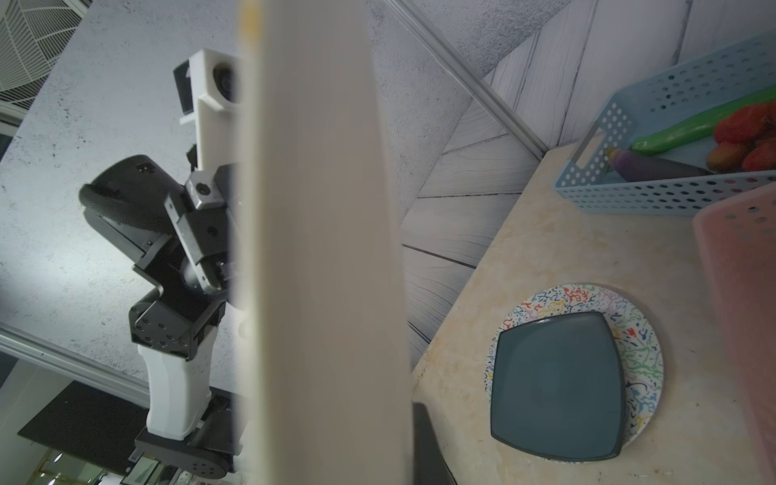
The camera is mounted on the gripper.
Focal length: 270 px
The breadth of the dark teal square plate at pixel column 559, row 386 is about 17.9 centimetres.
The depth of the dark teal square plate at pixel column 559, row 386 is 36.7 centimetres.
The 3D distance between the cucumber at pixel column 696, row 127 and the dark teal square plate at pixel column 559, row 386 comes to 38.8 centimetres.
